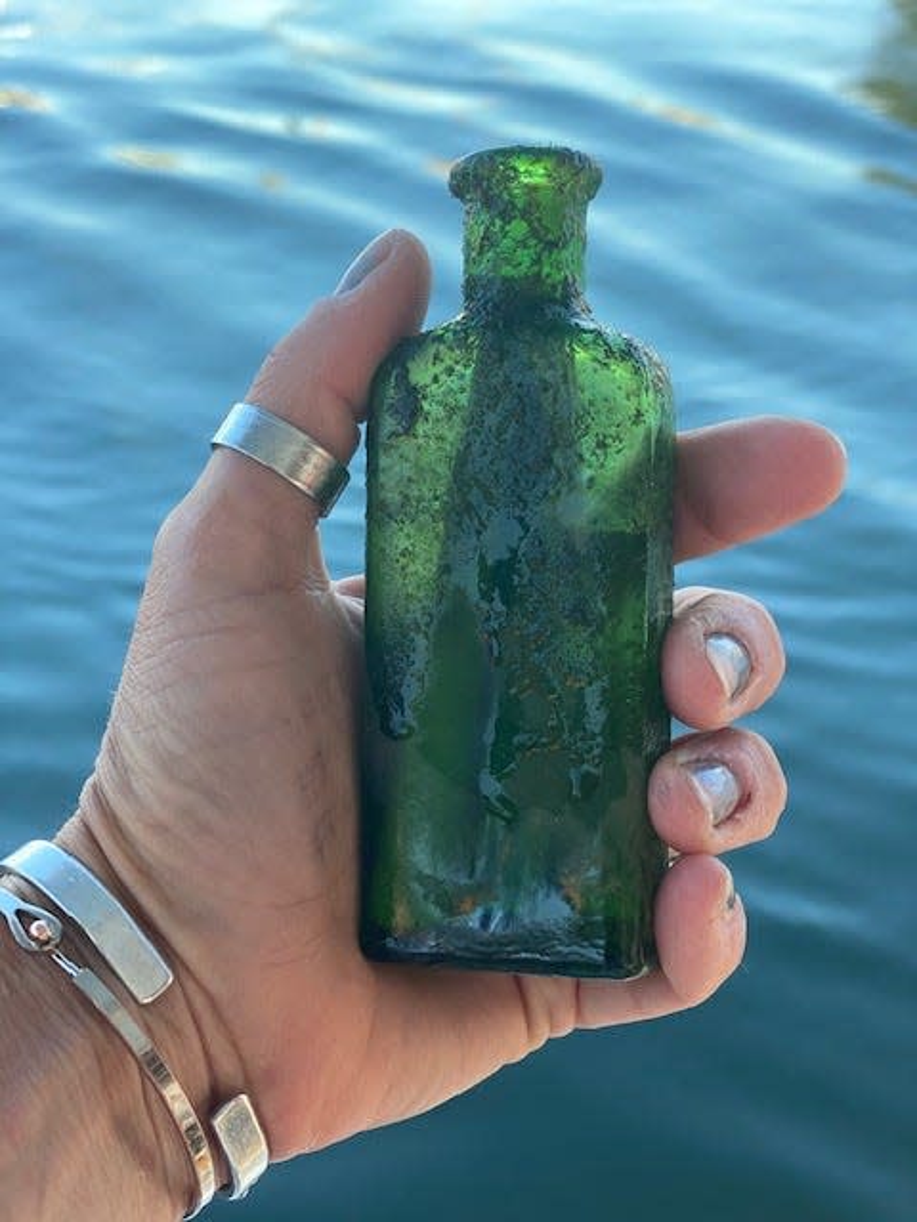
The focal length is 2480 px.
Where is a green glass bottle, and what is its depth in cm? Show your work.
Location: (516, 606)
Endpoints: (511, 967), (522, 147)
Apparent span = sqrt((522 - 511)^2 + (967 - 147)^2) = 820 px
Physical span ≈ 12.8 cm
Distance = focal length * physical span / apparent span = 2480 * 12.8 / 820 = 38.7 cm
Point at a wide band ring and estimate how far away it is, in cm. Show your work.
Location: (283, 453)
Endpoints: (228, 415), (342, 489)
Apparent span = sqrt((342 - 228)^2 + (489 - 415)^2) = 136 px
Physical span ≈ 2.3 cm
Distance = focal length * physical span / apparent span = 2480 * 2.3 / 136 = 41.9 cm
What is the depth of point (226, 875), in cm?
40.8
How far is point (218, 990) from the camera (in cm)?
40.7
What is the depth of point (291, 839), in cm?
40.8
